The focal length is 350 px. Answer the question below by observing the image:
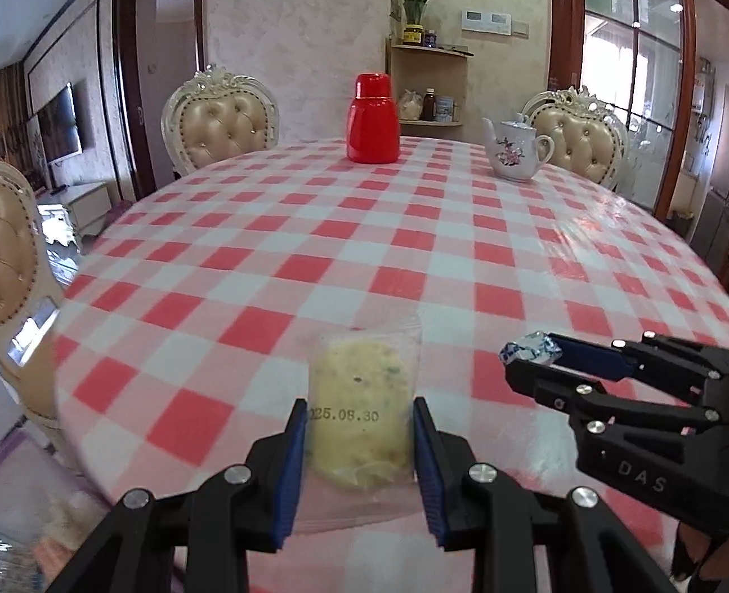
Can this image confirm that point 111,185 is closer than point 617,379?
No

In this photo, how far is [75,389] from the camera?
0.23 metres

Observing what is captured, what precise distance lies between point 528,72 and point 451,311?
161.0 centimetres

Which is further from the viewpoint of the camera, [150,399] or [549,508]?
[150,399]

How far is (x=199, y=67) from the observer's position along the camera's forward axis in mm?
1487

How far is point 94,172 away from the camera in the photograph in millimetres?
2342

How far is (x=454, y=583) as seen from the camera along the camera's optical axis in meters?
0.14

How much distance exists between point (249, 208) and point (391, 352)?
1.718 ft

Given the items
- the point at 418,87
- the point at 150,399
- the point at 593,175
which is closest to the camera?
the point at 150,399

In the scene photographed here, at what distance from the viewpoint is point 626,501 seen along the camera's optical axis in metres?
0.16

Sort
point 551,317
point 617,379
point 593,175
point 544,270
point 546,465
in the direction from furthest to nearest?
point 593,175
point 544,270
point 551,317
point 546,465
point 617,379

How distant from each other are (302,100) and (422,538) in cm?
170.6

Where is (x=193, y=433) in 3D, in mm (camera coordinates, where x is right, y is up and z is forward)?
(-124, -97, 214)

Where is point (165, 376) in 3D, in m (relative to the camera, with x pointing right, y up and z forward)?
(-0.171, -0.065, 0.258)

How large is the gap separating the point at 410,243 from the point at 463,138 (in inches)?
55.56

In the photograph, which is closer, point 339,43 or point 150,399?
point 150,399

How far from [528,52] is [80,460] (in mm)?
1943

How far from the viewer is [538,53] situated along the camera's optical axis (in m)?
1.20

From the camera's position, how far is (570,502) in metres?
0.06

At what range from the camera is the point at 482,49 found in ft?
4.26

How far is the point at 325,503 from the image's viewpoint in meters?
0.10

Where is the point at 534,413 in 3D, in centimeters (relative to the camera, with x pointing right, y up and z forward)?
(13.1, -8.7, 23.4)

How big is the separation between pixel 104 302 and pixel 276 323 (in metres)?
0.24
